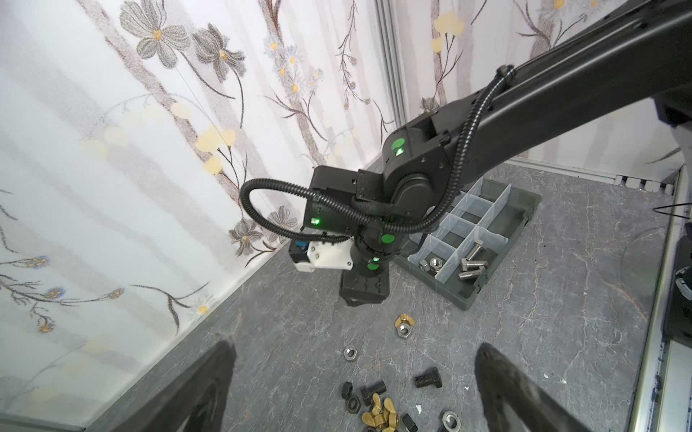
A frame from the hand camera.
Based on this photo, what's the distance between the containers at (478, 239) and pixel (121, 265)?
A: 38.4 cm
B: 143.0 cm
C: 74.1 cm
C
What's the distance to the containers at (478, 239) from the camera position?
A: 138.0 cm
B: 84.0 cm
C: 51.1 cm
C
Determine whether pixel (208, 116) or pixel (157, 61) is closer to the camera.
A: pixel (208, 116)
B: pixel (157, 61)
B
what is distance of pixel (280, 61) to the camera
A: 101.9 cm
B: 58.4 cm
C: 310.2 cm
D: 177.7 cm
B
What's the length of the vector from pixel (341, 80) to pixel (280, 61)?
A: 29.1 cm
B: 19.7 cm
B
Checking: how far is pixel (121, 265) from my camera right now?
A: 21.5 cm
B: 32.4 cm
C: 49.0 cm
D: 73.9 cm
C
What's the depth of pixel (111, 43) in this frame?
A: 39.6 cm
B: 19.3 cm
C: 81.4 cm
A
